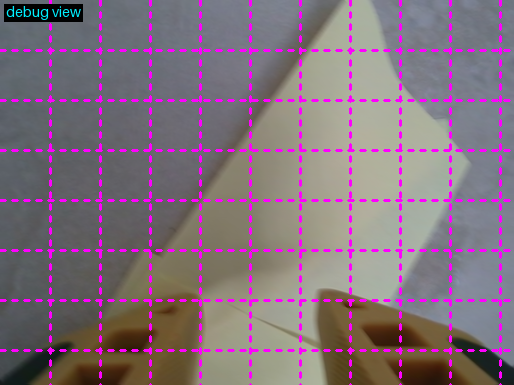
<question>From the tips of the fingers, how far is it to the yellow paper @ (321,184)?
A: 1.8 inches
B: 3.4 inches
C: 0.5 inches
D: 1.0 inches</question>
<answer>A</answer>
